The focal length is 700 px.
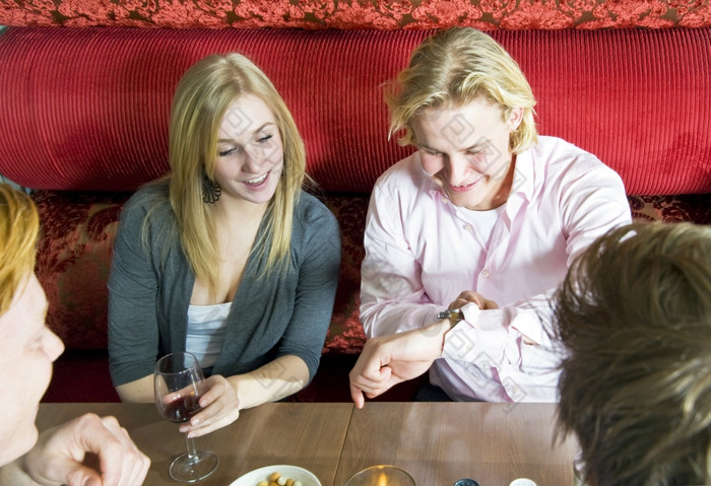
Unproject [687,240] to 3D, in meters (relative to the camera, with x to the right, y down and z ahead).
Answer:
(0.29, 0.00, 0.62)

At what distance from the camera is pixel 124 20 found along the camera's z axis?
210 cm

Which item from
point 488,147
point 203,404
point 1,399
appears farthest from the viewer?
point 488,147

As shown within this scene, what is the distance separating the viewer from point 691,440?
1.77 feet

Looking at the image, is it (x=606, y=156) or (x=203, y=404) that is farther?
(x=606, y=156)

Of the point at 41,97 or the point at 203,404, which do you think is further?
the point at 41,97

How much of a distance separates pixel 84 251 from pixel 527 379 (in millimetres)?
1412

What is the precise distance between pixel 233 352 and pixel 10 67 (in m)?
1.12

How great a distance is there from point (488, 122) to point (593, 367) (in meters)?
0.93

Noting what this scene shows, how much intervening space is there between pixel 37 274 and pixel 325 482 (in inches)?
58.7

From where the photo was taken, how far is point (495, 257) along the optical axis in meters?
1.62

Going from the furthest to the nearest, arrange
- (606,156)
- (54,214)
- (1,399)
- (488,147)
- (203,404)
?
(54,214)
(606,156)
(488,147)
(203,404)
(1,399)

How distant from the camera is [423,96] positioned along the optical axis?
1446 millimetres

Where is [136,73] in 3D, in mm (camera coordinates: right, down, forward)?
(-629, -487, 2002)

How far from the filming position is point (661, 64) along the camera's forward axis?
1817mm

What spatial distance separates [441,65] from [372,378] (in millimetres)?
665

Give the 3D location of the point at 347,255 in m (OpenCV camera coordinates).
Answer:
(-0.02, 0.04, 2.05)

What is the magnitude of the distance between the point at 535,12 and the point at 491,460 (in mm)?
1265

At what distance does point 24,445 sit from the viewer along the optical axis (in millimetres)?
973

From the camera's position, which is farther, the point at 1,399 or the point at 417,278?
the point at 417,278

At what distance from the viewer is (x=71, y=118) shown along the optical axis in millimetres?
2049

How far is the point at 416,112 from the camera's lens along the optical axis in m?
1.48

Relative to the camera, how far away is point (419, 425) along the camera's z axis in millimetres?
1216
